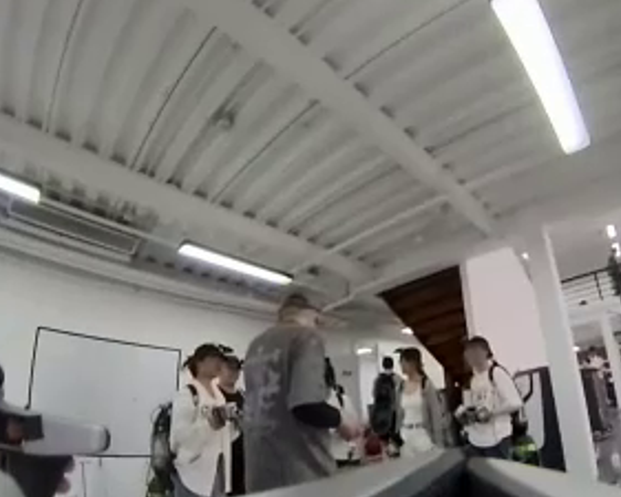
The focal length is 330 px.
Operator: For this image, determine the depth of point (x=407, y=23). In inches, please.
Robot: Around 61.3 in
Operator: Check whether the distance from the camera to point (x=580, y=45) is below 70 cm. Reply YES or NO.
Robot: NO
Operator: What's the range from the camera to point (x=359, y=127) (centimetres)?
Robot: Around 200.2 cm
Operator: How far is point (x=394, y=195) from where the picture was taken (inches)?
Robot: Around 114.0 in
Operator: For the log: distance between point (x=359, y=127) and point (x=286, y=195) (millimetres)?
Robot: Around 1190 mm
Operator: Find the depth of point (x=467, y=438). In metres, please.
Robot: Around 1.964 m
